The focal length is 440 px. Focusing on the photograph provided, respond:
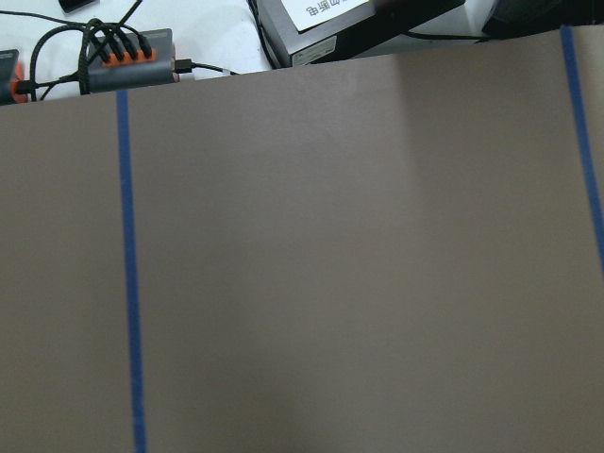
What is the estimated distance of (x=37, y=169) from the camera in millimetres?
381

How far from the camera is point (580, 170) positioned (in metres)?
0.377

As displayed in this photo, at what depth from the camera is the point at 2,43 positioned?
50.1 cm

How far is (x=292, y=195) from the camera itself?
0.376 m

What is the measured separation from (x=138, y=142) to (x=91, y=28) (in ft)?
0.534

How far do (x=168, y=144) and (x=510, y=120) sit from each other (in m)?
0.301

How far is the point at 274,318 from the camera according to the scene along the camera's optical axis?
0.361 meters

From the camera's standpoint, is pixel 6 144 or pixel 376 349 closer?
pixel 376 349

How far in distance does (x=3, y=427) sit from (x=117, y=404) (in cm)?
9.4

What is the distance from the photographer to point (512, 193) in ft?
1.230

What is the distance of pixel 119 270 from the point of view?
368 millimetres

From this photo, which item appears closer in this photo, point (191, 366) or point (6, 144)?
point (191, 366)

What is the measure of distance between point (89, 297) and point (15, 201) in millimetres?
108

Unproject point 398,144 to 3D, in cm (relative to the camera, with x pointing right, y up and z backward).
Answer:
(8.4, 7.0, -38.2)

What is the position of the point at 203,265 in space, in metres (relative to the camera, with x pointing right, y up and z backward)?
(-0.084, -0.034, -0.368)

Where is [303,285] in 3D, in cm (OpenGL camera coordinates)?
(0.0, -5.0, -36.5)

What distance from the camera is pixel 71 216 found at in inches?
14.75

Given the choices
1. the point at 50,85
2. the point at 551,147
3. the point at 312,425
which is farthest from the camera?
the point at 50,85

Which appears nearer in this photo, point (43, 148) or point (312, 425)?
point (312, 425)

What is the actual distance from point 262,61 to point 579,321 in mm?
416

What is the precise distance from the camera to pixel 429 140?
38.2 cm

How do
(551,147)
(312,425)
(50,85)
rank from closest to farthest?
(312,425), (551,147), (50,85)

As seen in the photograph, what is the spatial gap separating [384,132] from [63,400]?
1.144 ft
